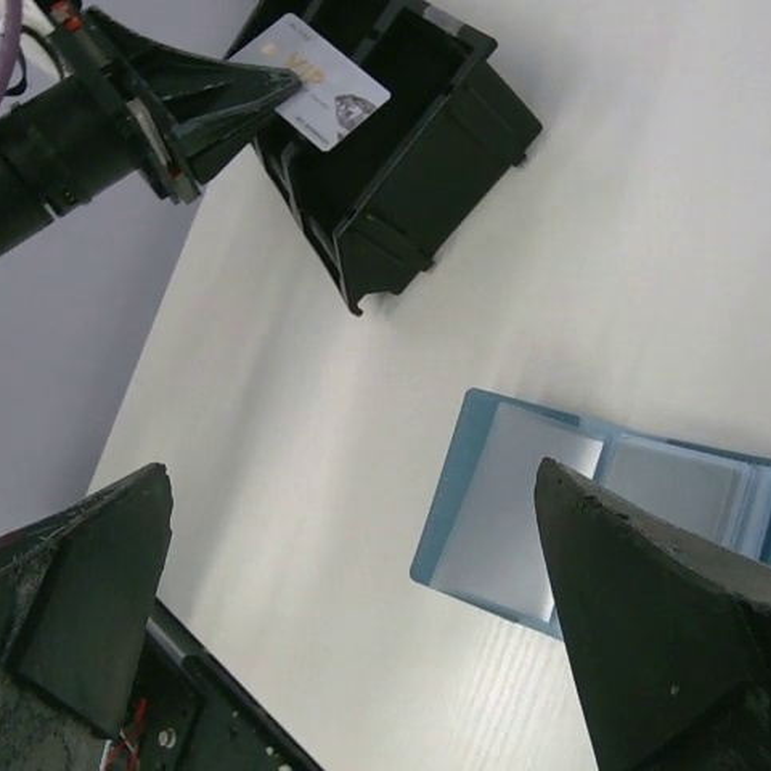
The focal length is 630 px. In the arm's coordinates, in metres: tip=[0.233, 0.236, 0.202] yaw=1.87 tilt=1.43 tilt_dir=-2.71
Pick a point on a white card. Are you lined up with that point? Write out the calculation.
White card: at (341, 95)
Spot straight below the gripper: (661, 591)
Error right in the image ≈ -0.070 m
Error up in the image ≈ 0.262 m
Image right, in the arm's axes = (cos(yaw), sin(yaw)) = (cos(1.87), sin(1.87)) = (-0.295, 0.956)
Image up, in the arm's axes = (-sin(yaw), cos(yaw)) = (-0.956, -0.295)
Move = error right × image right + error up × image up = -0.070 × (-0.295, 0.956) + 0.262 × (-0.956, -0.295) = (-0.230, -0.144) m
Target = tip + move = (0.233, 0.236) + (-0.230, -0.144) = (0.003, 0.092) m
Distance to move = √((-0.230)² + (-0.144)²) = 0.271 m
Lined up (within 0.02 m)? 0.271 ≥ 0.02, so no
